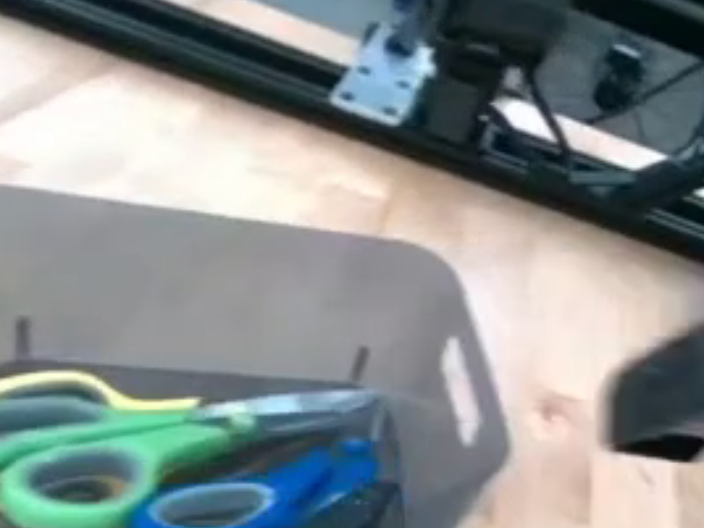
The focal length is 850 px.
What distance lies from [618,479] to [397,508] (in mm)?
340

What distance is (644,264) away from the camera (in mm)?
586

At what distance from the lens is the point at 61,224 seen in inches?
14.27

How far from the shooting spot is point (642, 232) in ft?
1.998

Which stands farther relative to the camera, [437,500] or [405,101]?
[405,101]

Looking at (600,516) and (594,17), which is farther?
(594,17)

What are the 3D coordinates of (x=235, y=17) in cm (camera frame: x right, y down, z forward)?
(-8.8, -19.6, 74.0)

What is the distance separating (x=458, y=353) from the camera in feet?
1.157

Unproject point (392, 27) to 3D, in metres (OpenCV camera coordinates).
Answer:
(0.039, -0.200, 0.757)

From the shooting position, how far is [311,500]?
27.5 cm

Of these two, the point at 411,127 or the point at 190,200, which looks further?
the point at 411,127

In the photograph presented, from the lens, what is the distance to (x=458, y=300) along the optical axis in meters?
0.363

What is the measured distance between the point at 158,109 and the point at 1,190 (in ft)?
0.857

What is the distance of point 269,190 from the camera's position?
21.79 inches

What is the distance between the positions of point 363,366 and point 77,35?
1.201 feet

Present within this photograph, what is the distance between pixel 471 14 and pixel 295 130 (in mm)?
147

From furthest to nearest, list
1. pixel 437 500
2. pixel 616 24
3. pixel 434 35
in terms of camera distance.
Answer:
pixel 616 24
pixel 434 35
pixel 437 500

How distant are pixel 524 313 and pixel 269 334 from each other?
0.173 meters

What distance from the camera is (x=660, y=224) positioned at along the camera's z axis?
0.606 metres

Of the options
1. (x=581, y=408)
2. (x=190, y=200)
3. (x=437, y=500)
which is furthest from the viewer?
(x=190, y=200)

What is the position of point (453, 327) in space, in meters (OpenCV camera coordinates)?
(0.044, 0.027, 0.363)

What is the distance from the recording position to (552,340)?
1.608 ft

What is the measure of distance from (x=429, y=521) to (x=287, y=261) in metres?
0.136
